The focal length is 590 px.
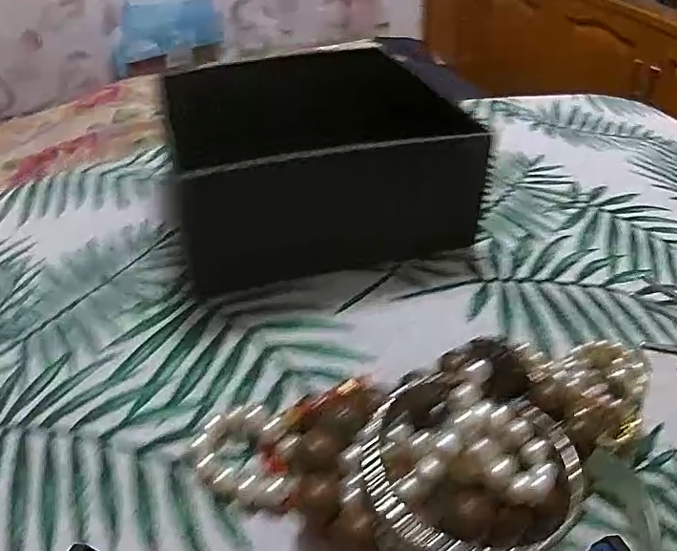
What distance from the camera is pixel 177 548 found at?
0.486 ft

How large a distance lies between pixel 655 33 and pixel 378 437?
148.2 cm

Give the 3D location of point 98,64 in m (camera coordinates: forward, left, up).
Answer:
(1.849, 0.824, 0.766)

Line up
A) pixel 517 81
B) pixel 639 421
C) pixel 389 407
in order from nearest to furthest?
1. pixel 389 407
2. pixel 639 421
3. pixel 517 81

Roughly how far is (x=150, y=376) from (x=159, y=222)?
103 mm

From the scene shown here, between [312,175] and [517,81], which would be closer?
[312,175]

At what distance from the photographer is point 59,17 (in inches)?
66.81

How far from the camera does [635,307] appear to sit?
0.231 metres

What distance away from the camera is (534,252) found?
10.24 inches

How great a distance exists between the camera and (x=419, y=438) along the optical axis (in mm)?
150

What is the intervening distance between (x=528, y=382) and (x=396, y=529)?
66 mm

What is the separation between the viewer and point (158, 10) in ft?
5.957

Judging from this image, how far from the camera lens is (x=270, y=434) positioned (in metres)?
0.171

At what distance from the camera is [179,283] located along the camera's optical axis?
0.242 meters

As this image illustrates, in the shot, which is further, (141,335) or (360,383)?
(141,335)

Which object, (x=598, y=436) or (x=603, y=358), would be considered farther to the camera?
(x=603, y=358)

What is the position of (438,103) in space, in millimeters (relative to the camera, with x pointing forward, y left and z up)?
(269, -46, 83)

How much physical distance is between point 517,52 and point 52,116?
1359mm

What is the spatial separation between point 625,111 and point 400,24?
6.468 ft

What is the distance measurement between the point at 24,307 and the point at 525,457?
0.211 m

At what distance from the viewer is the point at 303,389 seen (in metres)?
0.196

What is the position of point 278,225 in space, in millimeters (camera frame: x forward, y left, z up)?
(221, 22, 19)

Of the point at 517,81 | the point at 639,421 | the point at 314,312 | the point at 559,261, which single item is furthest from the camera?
the point at 517,81
